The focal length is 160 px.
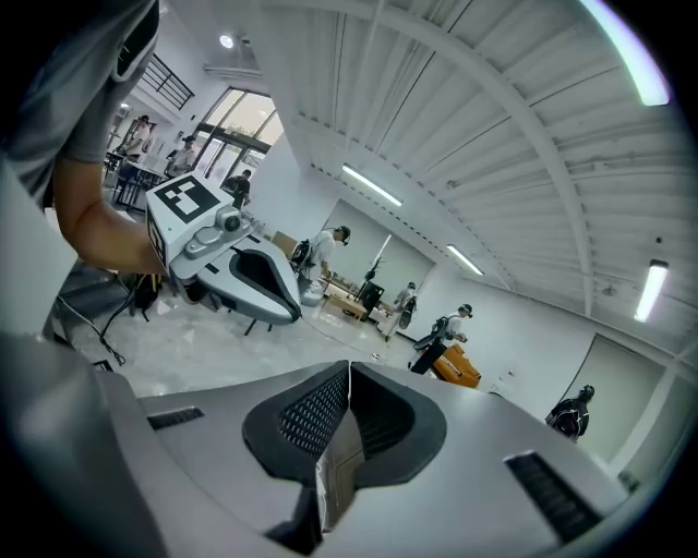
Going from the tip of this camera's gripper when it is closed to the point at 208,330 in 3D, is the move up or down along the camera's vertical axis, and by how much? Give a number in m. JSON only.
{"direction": "down", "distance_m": 0.448}

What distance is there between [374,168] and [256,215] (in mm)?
3098

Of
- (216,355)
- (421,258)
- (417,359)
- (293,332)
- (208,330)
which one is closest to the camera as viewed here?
(216,355)

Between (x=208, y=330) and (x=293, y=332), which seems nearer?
(x=208, y=330)

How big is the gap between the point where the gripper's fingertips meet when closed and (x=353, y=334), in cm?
325.1

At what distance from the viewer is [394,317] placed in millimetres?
4032

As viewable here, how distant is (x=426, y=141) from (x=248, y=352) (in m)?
2.87

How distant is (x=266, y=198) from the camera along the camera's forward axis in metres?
3.71

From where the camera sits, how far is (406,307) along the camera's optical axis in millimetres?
3906

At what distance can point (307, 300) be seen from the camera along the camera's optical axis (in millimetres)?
3208

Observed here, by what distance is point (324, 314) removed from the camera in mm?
3343

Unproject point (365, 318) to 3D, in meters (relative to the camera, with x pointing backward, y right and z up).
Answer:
(-4.276, 0.425, -1.038)

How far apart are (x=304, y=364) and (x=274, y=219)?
3606 mm

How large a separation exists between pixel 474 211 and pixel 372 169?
1797 millimetres

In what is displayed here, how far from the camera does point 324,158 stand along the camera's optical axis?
9.780 ft

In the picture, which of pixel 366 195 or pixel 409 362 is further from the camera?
pixel 366 195

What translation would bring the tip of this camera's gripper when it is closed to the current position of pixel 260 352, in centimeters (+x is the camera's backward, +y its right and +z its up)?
(-136.4, -90.2, -68.8)

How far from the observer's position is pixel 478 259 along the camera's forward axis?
10.606 ft

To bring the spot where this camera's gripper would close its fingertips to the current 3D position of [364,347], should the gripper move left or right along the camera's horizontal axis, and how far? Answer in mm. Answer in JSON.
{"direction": "right", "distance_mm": 285}

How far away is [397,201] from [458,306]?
3.76 metres

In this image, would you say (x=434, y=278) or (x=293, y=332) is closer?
(x=293, y=332)

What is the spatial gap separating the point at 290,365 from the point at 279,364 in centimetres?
12.2

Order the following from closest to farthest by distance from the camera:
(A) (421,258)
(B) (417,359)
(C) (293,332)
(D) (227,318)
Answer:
(D) (227,318) → (C) (293,332) → (B) (417,359) → (A) (421,258)

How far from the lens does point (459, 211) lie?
224.2cm

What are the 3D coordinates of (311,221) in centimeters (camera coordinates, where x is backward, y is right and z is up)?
(-406.7, -99.5, 150.0)

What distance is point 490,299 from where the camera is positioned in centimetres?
352.6

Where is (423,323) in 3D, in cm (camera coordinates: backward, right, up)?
(-494.6, 237.4, -140.1)
